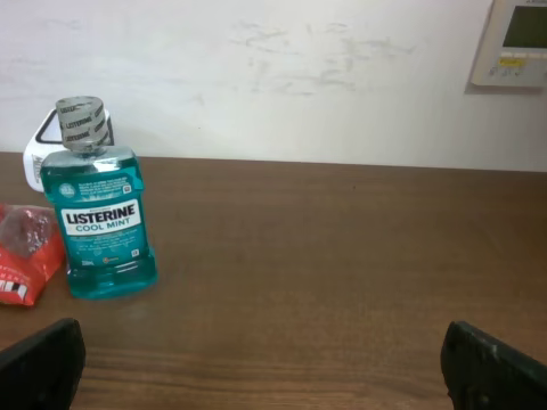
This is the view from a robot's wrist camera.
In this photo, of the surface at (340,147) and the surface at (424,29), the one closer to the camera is the surface at (424,29).
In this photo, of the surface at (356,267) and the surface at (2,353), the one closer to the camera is the surface at (2,353).
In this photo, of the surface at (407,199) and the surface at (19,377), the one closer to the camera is the surface at (19,377).
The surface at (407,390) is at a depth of 27.2cm.
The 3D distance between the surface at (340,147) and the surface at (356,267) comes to 28.6cm.
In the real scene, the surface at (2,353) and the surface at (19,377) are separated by 0.6cm, point to point.
